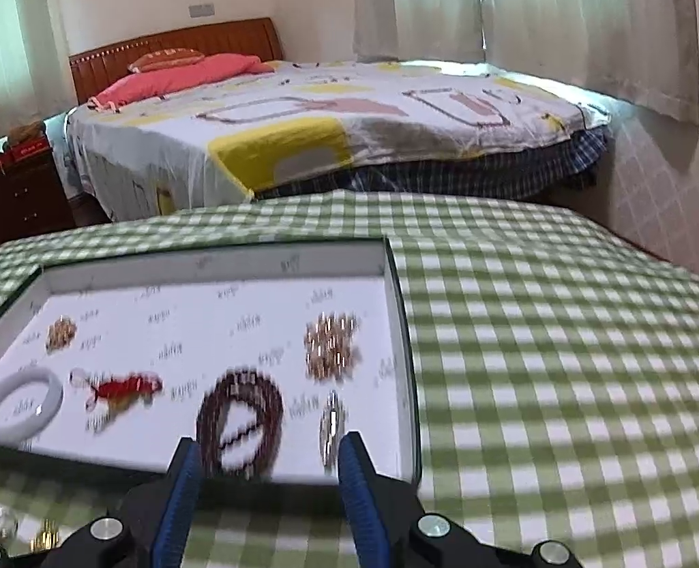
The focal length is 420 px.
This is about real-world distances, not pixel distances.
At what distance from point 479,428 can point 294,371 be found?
0.379 feet

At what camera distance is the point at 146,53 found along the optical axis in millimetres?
2039

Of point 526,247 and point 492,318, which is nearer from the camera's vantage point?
point 492,318

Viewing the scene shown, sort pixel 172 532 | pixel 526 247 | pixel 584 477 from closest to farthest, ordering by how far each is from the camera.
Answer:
pixel 172 532 → pixel 584 477 → pixel 526 247

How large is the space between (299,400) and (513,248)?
0.832ft

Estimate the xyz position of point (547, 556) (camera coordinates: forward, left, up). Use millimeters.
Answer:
(63, -43, -51)

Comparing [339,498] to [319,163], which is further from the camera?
[319,163]

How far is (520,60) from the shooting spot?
138.1 centimetres

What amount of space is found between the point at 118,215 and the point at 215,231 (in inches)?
36.88

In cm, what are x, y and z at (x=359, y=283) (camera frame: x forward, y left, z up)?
(32.9, -0.8, 0.1)

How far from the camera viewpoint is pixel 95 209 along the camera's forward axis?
6.602 feet

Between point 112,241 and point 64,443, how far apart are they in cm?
30.2

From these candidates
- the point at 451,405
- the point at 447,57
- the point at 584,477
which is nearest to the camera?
the point at 584,477

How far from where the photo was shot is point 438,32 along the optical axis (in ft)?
5.16

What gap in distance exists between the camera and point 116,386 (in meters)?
0.22

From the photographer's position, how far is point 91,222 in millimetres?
1918

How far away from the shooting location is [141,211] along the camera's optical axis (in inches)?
34.26

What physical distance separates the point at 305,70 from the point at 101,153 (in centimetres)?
123.6

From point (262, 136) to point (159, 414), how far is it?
44.1 cm

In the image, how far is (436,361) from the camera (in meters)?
0.26

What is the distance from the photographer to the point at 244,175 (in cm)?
54.4

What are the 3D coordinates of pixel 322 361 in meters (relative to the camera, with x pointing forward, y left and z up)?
(0.256, 0.016, -0.048)
